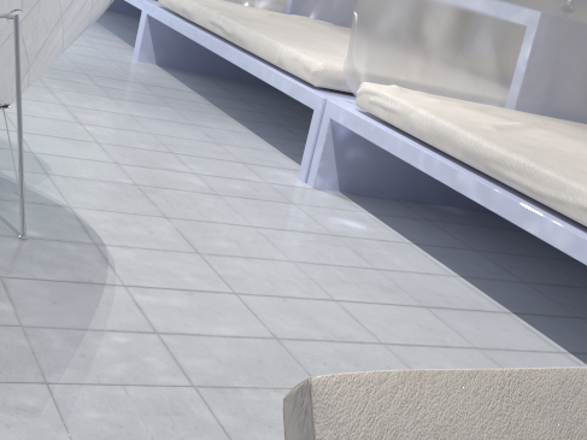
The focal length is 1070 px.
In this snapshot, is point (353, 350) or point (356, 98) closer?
point (353, 350)

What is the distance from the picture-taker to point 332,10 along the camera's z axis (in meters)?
5.90

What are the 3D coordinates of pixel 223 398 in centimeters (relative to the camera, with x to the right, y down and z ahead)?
(-12, 30, 185)

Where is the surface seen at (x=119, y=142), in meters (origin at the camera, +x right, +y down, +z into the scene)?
(-0.57, -0.25, 3.59)

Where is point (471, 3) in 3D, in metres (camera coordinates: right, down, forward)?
(0.62, -0.75, 3.65)

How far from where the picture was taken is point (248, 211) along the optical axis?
3110mm

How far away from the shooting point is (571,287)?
10.2 ft

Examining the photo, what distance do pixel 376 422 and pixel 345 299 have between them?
173 cm

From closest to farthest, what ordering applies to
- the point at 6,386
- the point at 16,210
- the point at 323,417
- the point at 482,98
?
the point at 323,417
the point at 6,386
the point at 16,210
the point at 482,98

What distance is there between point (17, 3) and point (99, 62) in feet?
9.36

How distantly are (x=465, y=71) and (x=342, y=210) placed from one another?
0.78 m

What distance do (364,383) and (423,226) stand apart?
2.67m

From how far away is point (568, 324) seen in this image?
2735 millimetres

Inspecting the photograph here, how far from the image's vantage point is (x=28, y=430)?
160 cm

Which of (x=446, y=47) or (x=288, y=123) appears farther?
(x=288, y=123)

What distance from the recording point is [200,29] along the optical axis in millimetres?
4784

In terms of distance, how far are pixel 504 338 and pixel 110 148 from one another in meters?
1.53

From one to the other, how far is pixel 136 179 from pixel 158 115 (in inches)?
43.1

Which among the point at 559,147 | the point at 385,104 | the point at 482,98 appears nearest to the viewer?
the point at 559,147

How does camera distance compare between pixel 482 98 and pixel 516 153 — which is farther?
pixel 482 98

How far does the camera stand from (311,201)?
341 cm

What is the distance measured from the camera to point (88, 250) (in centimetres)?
245

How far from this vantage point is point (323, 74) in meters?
3.69
